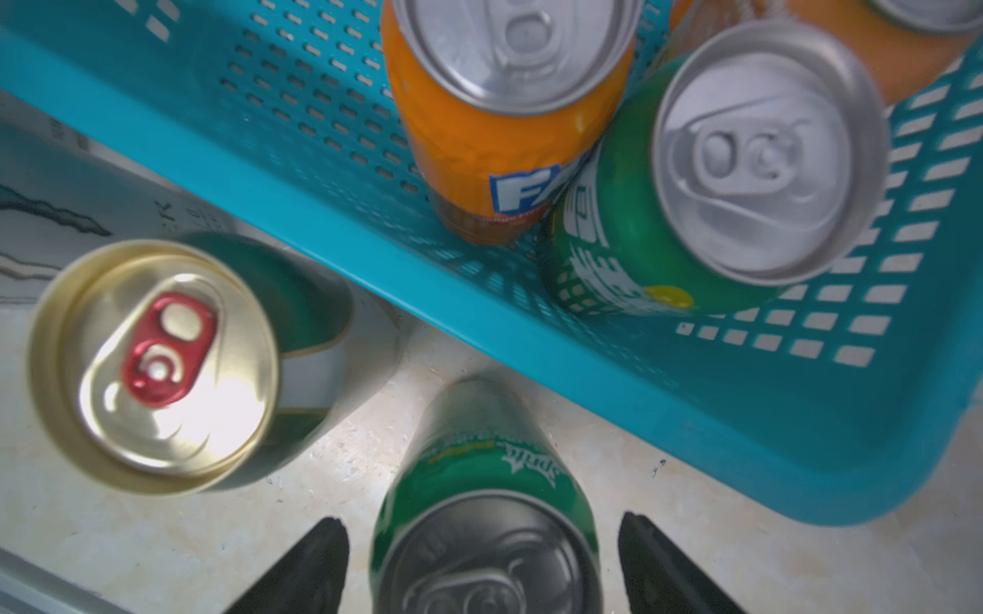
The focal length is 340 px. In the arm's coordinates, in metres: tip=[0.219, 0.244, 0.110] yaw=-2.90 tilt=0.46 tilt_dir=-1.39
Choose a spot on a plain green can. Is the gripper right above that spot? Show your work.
Plain green can: pixel (490, 532)
Where the gripper would land: (486, 521)
Error right in the image ≈ 0.001 m
Error up in the image ≈ 0.004 m
Image right, in the arm's axes = (cos(yaw), sin(yaw)) = (cos(-2.90), sin(-2.90)) = (-0.971, -0.239)
Image up, in the arm's axes = (-sin(yaw), cos(yaw)) = (0.239, -0.971)
Move = error right × image right + error up × image up = 0.001 × (-0.971, -0.239) + 0.004 × (0.239, -0.971) = (0.000, -0.004) m
New position = tip + move = (0.219, 0.244) + (0.000, -0.004) = (0.219, 0.240) m
Length of the move = √(0.000² + (-0.004)²) = 0.004 m
Lined up (within 0.02 m)? 0.004 < 0.02, so yes
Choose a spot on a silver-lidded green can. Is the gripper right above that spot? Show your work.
Silver-lidded green can: pixel (665, 212)
Where the gripper would land: (486, 521)
Error right in the image ≈ 0.039 m
Error up in the image ≈ 0.074 m
Image right, in the arm's axes = (cos(yaw), sin(yaw)) = (cos(-2.90), sin(-2.90)) = (-0.971, -0.239)
Image up, in the arm's axes = (-sin(yaw), cos(yaw)) = (0.239, -0.971)
Move = error right × image right + error up × image up = 0.039 × (-0.971, -0.239) + 0.074 × (0.239, -0.971) = (-0.020, -0.081) m
New position = tip + move = (0.219, 0.244) + (-0.020, -0.081) = (0.199, 0.163) m
Length of the move = √((-0.020)² + (-0.081)²) = 0.083 m
Lined up (within 0.02 m)? 0.083 ≥ 0.02, so no
